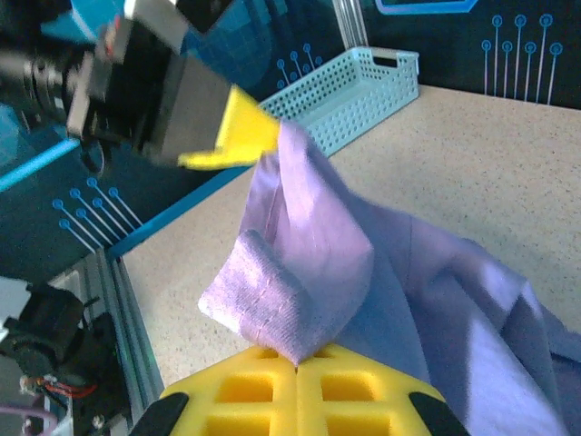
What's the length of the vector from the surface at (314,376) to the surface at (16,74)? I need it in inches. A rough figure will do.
Approx. 10 inches.
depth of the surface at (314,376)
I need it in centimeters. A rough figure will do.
Approx. 7 centimeters.
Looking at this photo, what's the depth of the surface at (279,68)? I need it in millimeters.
Approx. 784 millimeters.
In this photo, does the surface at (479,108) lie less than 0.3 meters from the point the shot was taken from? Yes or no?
No.
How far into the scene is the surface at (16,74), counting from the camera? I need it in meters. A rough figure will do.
Approx. 0.21 meters.
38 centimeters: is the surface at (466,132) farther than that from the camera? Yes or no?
Yes.
